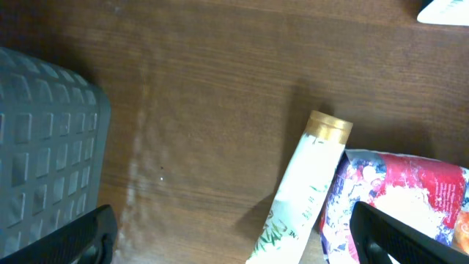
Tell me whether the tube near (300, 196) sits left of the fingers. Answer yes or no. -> No
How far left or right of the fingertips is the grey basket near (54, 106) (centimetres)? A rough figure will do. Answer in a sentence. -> The off-center distance of the grey basket near (54, 106) from the gripper centerline is 17 centimetres left.
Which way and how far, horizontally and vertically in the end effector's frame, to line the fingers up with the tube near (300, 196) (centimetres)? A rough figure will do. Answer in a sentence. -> The alignment correction needed for the tube near (300, 196) in the gripper's own frame is 8 centimetres right and 12 centimetres down.
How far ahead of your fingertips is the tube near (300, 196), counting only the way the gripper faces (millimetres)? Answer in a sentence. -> Measured along the approach axis, the fingertips are short of the tube near (300, 196) by 145 millimetres.
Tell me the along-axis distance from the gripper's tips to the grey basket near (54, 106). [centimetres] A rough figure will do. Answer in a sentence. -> Projected onto the approach axis, the distance from the fingertips to the grey basket near (54, 106) comes to 14 centimetres.
